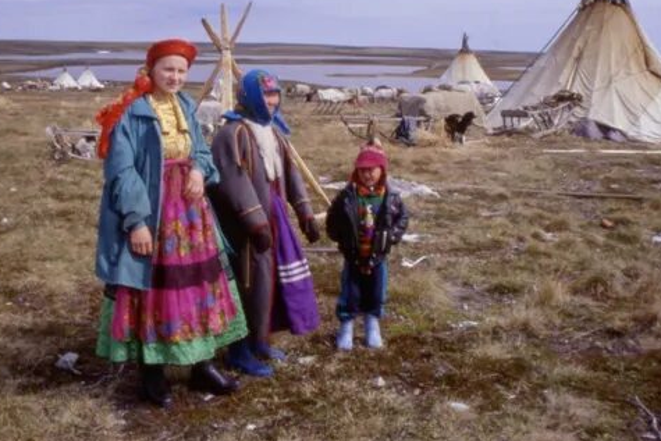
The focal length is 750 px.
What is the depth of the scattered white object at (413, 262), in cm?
685.5
